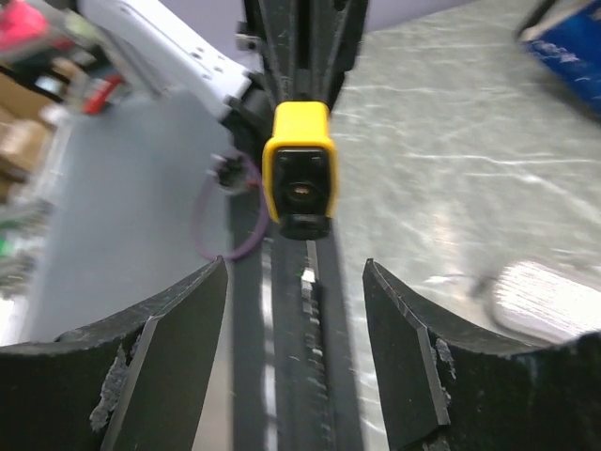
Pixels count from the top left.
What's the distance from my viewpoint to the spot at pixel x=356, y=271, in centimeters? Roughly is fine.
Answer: That's 48 centimeters.
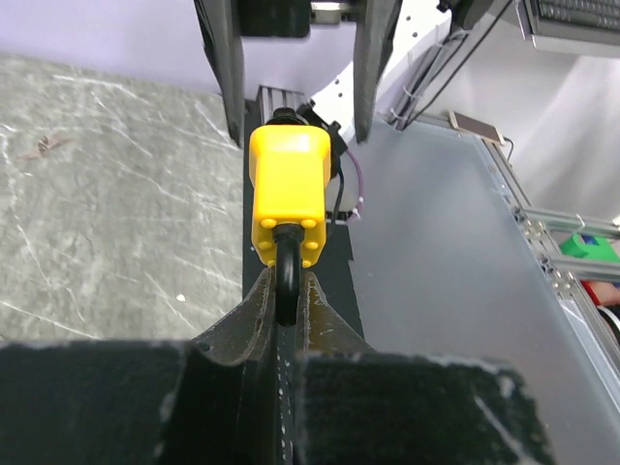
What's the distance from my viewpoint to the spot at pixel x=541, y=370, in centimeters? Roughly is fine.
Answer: That's 54 centimeters.
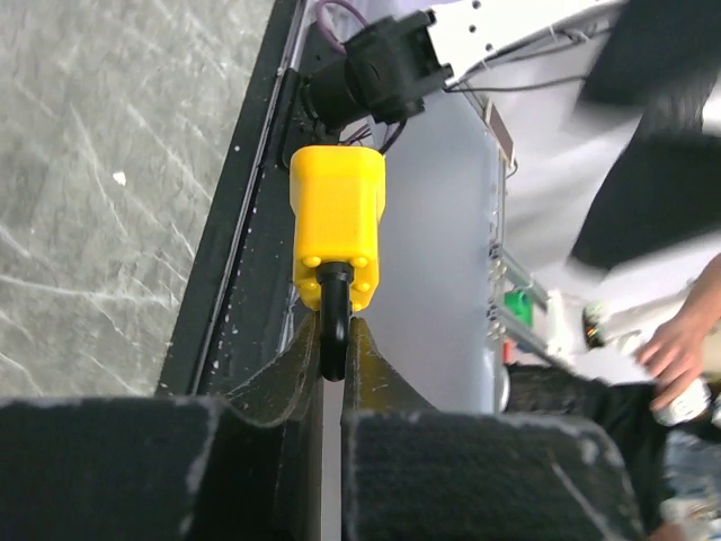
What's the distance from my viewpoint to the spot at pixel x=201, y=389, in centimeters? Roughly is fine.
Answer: That's 35 centimeters.
